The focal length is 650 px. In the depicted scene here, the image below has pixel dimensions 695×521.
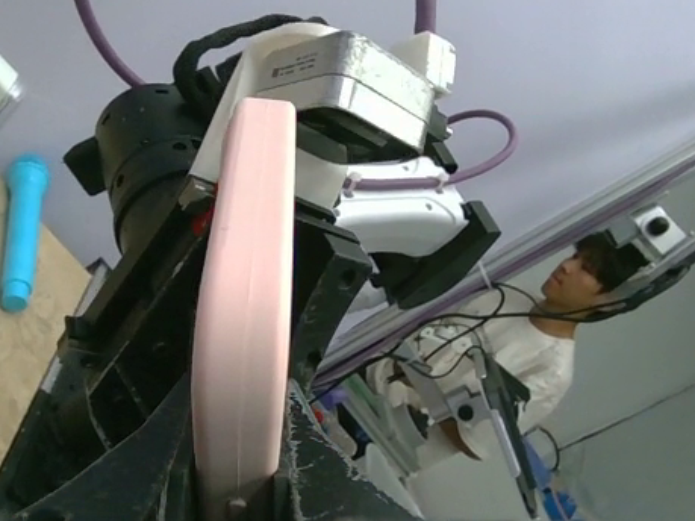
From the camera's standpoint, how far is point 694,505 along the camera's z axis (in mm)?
2753

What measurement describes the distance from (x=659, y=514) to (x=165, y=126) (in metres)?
3.054

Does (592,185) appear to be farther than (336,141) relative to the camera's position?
Yes

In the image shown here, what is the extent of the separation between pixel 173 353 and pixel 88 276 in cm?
65.1

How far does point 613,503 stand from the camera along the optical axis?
288.5 centimetres

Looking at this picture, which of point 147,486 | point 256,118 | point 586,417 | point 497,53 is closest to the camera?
point 147,486

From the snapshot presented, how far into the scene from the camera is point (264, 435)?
0.089 m

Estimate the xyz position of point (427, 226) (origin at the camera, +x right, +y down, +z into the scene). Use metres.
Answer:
(0.055, -0.024, 0.466)

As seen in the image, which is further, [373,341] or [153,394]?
[373,341]

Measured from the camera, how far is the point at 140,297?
22.1 centimetres

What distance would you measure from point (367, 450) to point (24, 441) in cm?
91.4

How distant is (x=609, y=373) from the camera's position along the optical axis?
2967 millimetres

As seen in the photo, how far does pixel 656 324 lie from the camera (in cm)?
288.7

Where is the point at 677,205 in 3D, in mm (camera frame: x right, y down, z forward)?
(418, -70, 879)

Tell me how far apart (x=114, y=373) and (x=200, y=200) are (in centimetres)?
6.4

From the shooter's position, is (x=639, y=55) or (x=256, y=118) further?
(x=639, y=55)

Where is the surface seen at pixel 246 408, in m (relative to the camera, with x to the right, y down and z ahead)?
(-0.014, 0.020, 0.086)

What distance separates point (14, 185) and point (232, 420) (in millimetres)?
742

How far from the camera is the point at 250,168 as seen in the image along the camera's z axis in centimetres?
10.4

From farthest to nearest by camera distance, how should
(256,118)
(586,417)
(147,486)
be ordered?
(586,417) > (256,118) > (147,486)

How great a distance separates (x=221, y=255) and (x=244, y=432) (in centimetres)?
2.5

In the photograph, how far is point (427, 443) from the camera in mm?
1772

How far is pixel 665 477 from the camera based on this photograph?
2.868 metres
